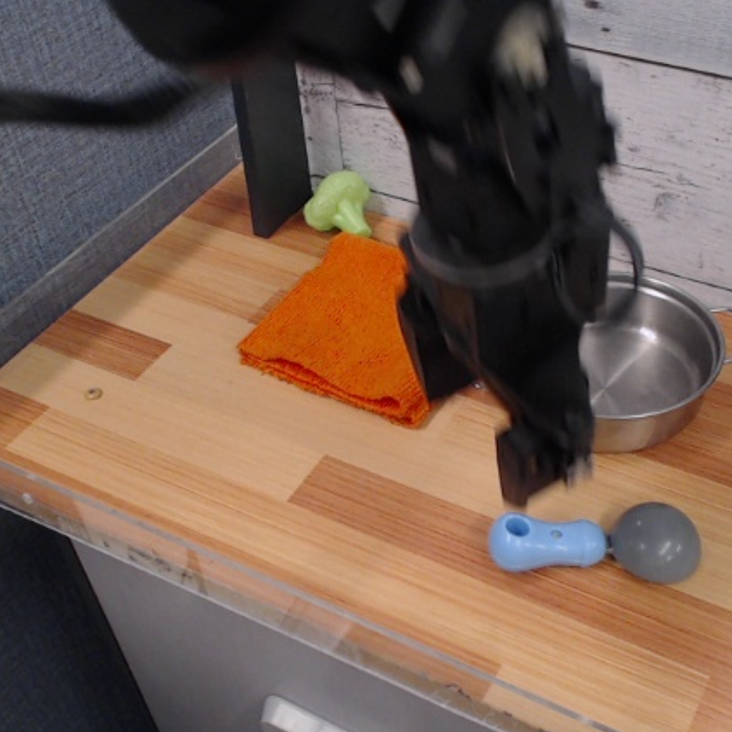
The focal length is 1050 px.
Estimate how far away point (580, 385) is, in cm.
31.3
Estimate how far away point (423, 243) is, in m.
0.288
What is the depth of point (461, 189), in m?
0.265
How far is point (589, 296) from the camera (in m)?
0.322
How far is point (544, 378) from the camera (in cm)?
31.6
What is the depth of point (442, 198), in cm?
27.5
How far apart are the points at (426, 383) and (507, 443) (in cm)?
7.1
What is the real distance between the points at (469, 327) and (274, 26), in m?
0.152
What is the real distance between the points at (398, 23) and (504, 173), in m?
0.062
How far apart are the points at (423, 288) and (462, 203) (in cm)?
8.9
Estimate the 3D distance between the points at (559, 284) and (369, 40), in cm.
12.3
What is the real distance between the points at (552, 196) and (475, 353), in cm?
6.7
